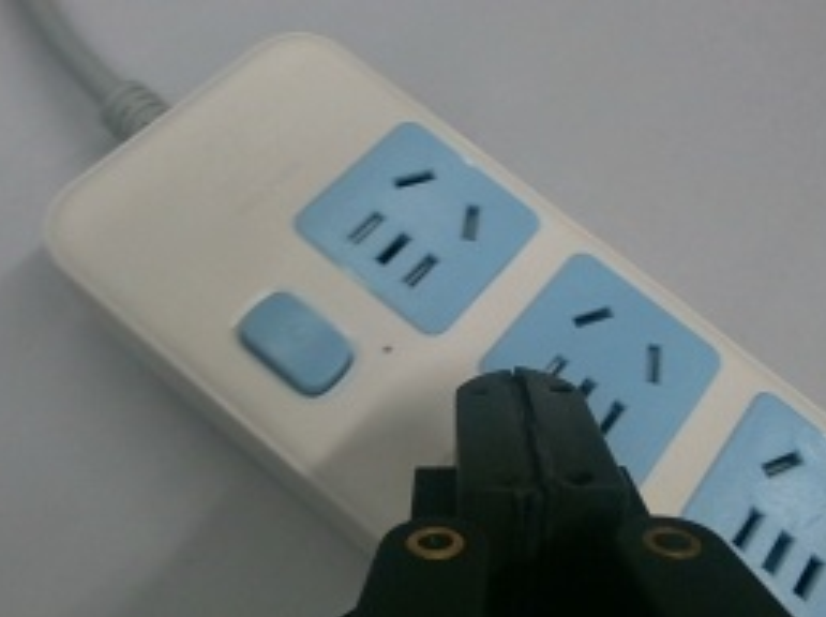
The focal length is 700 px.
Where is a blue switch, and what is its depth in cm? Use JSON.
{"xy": [287, 332], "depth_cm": 11.6}
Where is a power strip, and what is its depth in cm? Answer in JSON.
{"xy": [326, 265], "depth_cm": 12.3}
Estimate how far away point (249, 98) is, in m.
0.132
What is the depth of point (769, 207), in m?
0.183
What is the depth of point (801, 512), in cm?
12.2
